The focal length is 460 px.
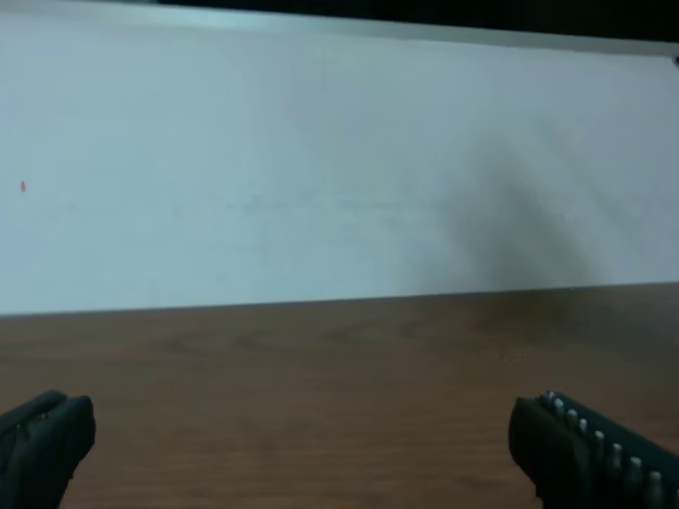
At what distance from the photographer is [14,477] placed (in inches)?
2.81

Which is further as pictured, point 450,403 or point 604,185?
point 604,185

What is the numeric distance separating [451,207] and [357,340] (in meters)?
0.249

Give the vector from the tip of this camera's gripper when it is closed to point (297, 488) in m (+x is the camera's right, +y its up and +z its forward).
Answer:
(-0.024, -0.146, 0.254)

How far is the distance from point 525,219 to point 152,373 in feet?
1.873

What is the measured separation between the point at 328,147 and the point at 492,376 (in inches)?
13.43

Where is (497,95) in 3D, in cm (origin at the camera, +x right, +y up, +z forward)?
(21.5, 21.8, 64.5)

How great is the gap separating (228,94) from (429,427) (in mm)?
434

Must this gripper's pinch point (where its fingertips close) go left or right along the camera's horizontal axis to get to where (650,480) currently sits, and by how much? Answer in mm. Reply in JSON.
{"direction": "right", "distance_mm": 51}

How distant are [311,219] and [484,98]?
288mm

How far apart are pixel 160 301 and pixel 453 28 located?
0.531 meters

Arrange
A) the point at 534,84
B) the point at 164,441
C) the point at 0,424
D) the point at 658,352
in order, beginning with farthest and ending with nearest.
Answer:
the point at 534,84
the point at 658,352
the point at 164,441
the point at 0,424

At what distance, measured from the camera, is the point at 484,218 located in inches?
27.60

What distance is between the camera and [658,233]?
2.631 ft

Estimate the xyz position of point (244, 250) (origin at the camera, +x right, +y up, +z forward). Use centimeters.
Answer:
(-13.0, 0.5, 61.6)

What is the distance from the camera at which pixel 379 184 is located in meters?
0.639

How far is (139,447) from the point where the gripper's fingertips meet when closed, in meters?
0.345

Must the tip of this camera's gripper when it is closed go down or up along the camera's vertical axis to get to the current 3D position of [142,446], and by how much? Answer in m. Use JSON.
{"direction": "down", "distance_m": 0.128}

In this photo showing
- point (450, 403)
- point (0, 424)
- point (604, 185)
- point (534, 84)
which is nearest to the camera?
point (0, 424)

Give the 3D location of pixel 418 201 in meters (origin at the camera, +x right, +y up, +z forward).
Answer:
(0.110, 0.075, 0.663)

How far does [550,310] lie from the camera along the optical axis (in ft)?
2.297

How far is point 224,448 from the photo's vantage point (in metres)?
0.380

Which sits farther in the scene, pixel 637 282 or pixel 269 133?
pixel 637 282

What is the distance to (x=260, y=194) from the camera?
1.963ft

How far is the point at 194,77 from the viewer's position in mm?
534

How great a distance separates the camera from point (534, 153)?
68.9cm
